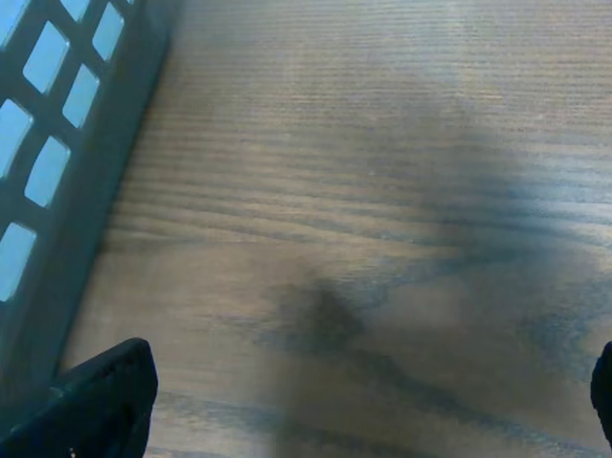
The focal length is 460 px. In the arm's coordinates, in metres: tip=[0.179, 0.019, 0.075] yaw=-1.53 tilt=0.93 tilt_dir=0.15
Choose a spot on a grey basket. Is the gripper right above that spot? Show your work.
Grey basket: at (40, 39)
Where the gripper would land: (396, 396)
Offset right in the picture ≈ -0.120 m
Offset up in the picture ≈ 0.111 m
Picture right, in the arm's axes = (cos(yaw), sin(yaw)) = (cos(-1.53), sin(-1.53)) = (0.041, -0.999)
Picture up, in the arm's axes = (-sin(yaw), cos(yaw)) = (0.999, 0.041)
Move = offset right × picture right + offset up × picture up = -0.120 × (0.041, -0.999) + 0.111 × (0.999, 0.041) = (0.106, 0.124) m
New position = tip + move = (0.179, 0.019) + (0.106, 0.124) = (0.285, 0.143) m
Length of the move = √(0.106² + 0.124²) = 0.163 m
Lined up (within 0.02 m)? 0.163 ≥ 0.02, so no
